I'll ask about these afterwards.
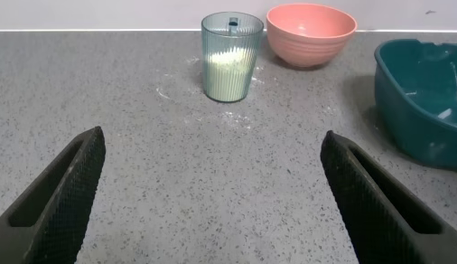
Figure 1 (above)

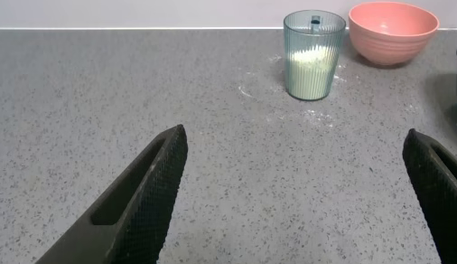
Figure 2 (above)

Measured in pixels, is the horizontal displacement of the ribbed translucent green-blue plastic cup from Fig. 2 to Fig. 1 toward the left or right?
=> Left.
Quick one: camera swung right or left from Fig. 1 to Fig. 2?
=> Left.
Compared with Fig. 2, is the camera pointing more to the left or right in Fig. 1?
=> Right.
